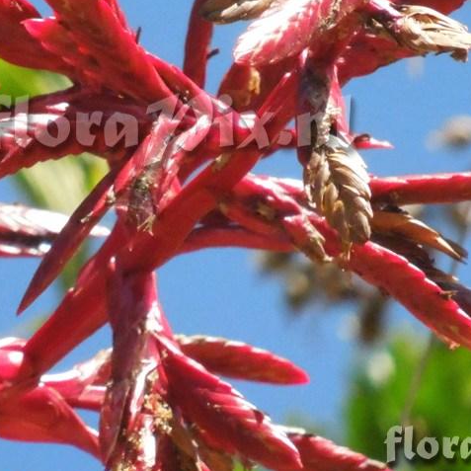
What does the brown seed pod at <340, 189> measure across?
about 21 mm
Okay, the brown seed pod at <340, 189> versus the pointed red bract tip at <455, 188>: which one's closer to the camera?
the brown seed pod
